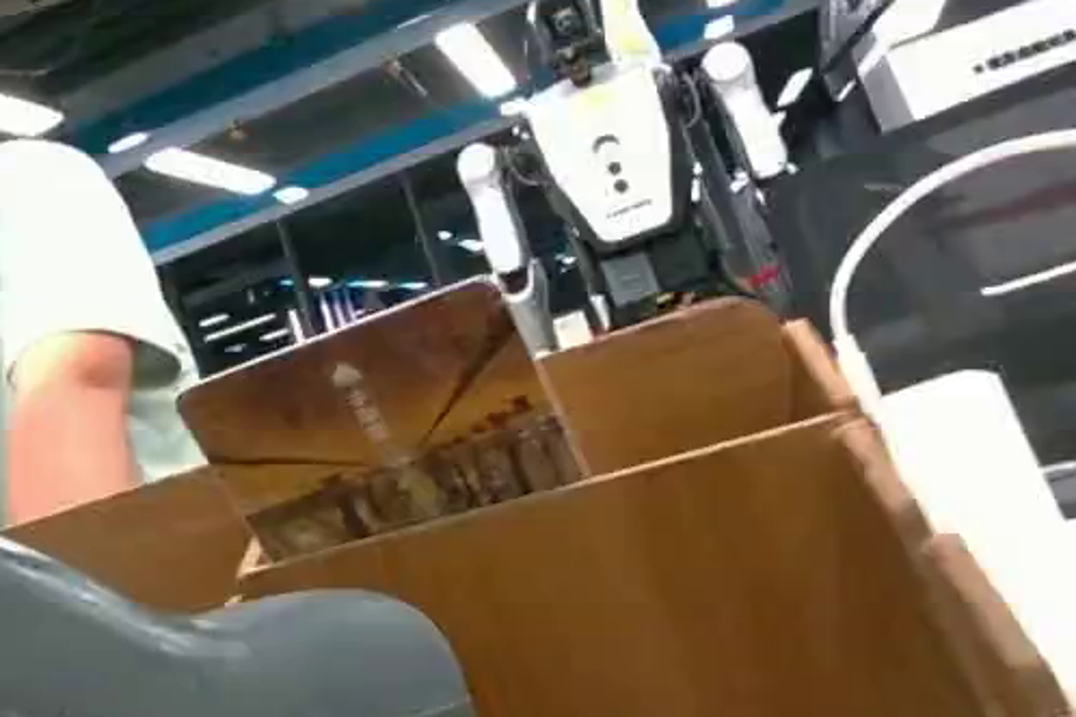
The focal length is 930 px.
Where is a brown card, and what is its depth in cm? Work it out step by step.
Position in the image: (383, 428)
Endpoints: (231, 489), (536, 374)
Apparent size = sqrt((536 - 231)^2 + (489 - 374)^2) = 326 px
Actual size ≈ 5.1 cm
Distance = focal length * actual size / apparent size = 930 * 5.1 / 326 = 14.5 cm
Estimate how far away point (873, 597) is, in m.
0.12
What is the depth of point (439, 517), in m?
0.14
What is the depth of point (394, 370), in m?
0.14
